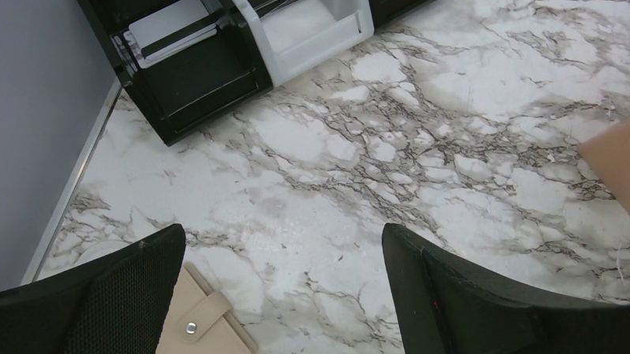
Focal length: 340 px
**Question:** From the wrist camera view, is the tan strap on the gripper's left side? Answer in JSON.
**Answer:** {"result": true}

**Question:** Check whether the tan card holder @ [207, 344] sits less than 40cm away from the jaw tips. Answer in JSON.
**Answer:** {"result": true}

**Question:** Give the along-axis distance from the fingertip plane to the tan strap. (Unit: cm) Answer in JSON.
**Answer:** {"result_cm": 1.9}

